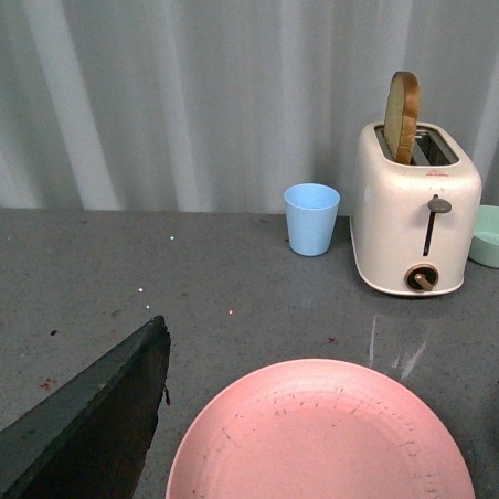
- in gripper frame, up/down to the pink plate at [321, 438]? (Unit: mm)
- 274 millimetres down
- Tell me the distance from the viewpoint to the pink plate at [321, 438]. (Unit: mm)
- 385 millimetres
